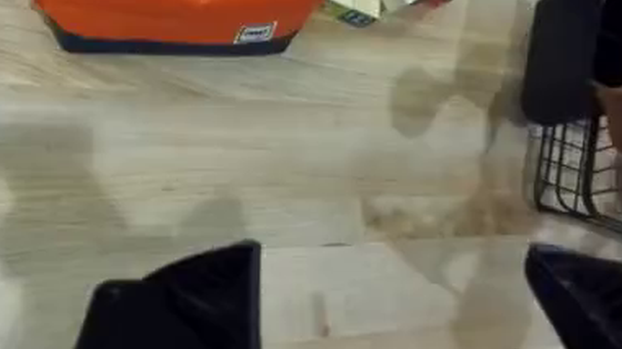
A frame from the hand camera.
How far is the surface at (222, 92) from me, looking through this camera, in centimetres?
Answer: 54.1 centimetres
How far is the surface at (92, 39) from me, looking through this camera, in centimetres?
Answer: 46.6 centimetres
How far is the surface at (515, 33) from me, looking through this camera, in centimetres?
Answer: 73.5 centimetres
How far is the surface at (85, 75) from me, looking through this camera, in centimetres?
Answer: 48.2 centimetres
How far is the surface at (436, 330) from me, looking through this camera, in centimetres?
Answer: 64.4 centimetres
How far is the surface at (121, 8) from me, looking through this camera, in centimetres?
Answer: 43.2 centimetres
